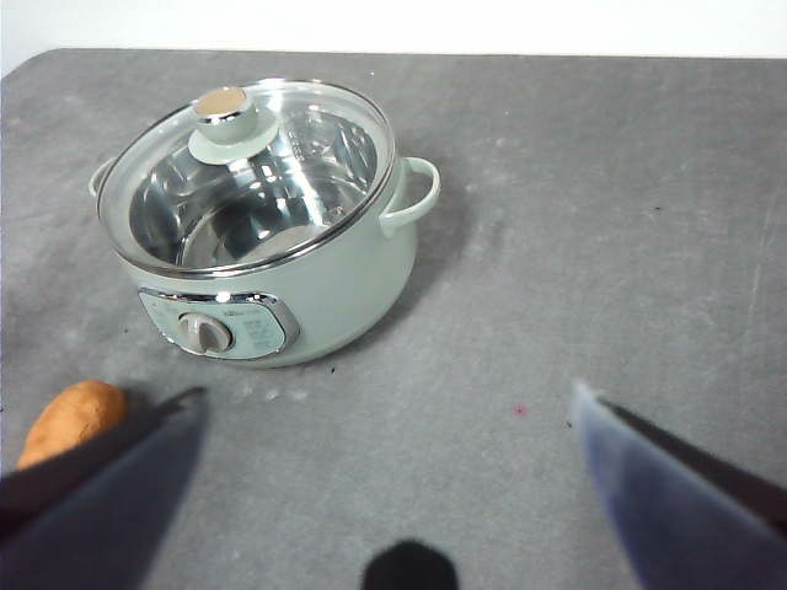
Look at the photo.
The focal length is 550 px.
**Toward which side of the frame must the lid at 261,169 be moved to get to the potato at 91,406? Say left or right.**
left

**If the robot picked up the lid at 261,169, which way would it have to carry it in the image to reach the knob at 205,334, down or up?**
down

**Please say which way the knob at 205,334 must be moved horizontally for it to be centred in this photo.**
right

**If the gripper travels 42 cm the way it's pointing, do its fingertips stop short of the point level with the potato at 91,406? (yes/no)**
no

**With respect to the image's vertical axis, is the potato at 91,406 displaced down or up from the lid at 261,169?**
down

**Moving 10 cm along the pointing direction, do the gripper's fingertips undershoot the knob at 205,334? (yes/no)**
yes

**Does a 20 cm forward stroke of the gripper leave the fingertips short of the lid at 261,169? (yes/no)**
yes

